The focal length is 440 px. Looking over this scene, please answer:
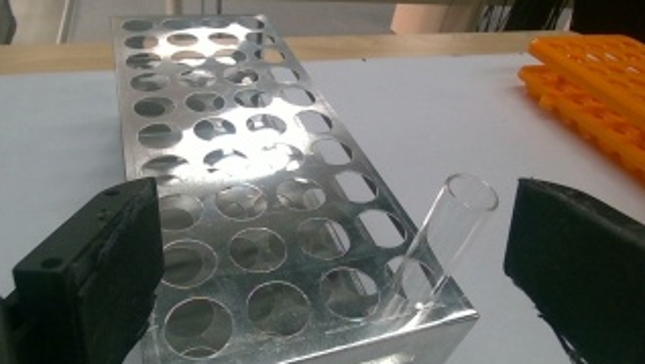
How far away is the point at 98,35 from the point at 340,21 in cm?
119.8

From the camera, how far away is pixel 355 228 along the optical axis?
0.527ft

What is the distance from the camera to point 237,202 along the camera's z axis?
0.161m

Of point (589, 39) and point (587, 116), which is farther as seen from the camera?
point (589, 39)

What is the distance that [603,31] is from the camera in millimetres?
1334

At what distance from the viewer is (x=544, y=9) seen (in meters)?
1.430

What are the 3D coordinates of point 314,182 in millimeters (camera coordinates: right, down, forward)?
(-4, 0, 177)

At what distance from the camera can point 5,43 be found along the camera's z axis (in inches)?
60.56

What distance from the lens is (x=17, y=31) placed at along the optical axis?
5.860 ft

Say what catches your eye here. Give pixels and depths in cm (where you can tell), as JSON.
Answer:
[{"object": "clear tube", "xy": [442, 247]}, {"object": "metal rack", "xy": [235, 204], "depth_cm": 16.0}]

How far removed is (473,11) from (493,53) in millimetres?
1331

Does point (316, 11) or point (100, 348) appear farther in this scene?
point (316, 11)

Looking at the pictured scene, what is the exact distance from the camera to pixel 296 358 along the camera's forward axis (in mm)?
119

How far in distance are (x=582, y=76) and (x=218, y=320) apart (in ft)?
1.216

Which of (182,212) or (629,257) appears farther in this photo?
(182,212)

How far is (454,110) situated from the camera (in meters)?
0.394

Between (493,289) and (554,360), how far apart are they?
44mm

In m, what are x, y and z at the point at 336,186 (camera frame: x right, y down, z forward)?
(0.005, 0.002, 0.177)
